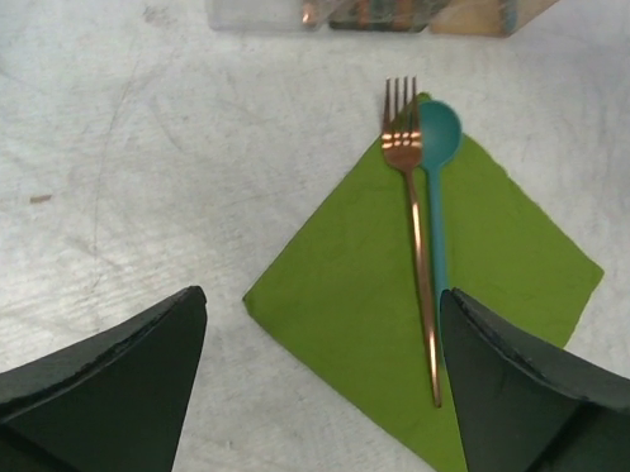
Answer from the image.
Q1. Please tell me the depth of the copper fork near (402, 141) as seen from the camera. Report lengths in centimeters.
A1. 33 centimeters

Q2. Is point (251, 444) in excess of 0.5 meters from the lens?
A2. No

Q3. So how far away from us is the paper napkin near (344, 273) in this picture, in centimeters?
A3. 31 centimeters

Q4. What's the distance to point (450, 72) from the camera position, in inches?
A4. 14 inches

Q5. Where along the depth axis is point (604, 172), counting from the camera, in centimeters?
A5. 39 centimeters

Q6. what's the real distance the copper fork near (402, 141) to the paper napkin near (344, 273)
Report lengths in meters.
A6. 0.10 meters

